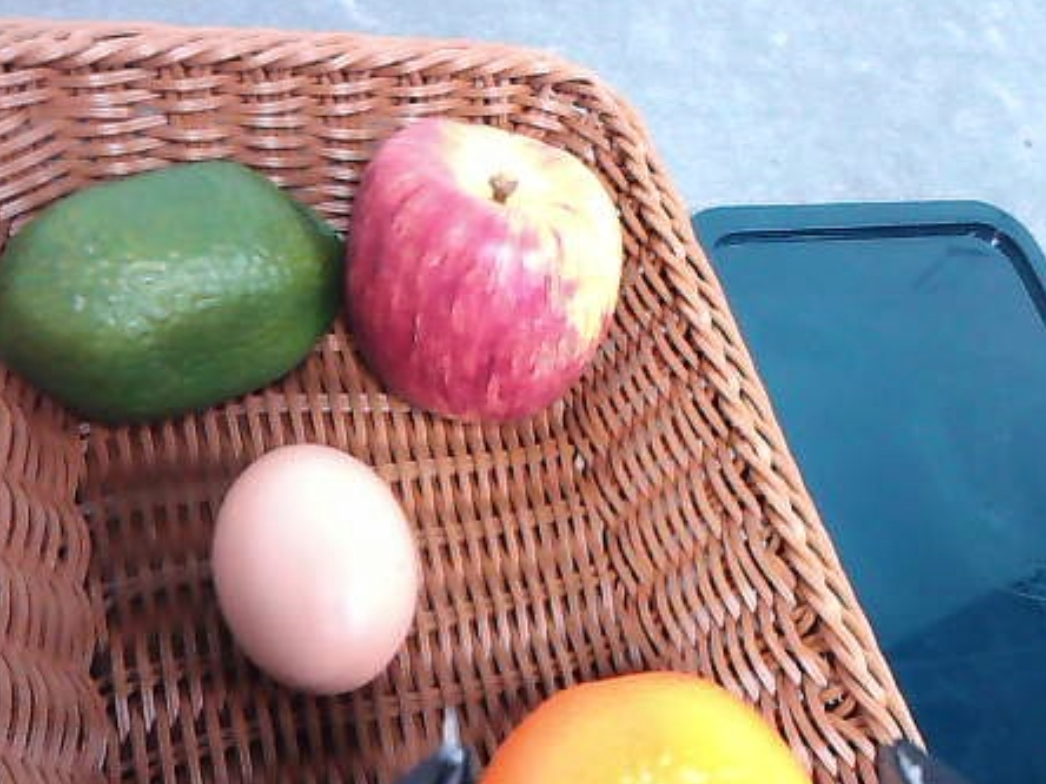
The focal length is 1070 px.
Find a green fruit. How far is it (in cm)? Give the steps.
Position in the image: (161, 295)
Edges: (135, 178), (196, 408)
Size in pixels = sqrt((196 - 135)^2 + (408 - 178)^2) = 238 px
Real size ≈ 5.4 cm
Depth = focal length * real size / size in pixels = 1070 * 5.4 / 238 = 24.3 cm
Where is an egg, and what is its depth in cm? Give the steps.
Position in the image: (312, 554)
Edges: (315, 446), (315, 693)
Size in pixels = 693 - 446 = 247 px
Real size ≈ 5.7 cm
Depth = focal length * real size / size in pixels = 1070 * 5.7 / 247 = 24.7 cm
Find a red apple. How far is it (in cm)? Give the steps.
Position in the image: (484, 248)
Edges: (457, 416), (504, 133)
Size in pixels = sqrt((504 - 457)^2 + (416 - 133)^2) = 287 px
Real size ≈ 7.5 cm
Depth = focal length * real size / size in pixels = 1070 * 7.5 / 287 = 28.0 cm
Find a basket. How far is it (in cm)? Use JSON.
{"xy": [93, 738], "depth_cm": 23.3}
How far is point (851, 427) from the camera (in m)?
0.372
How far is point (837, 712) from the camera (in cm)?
25.3
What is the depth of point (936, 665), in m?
0.335
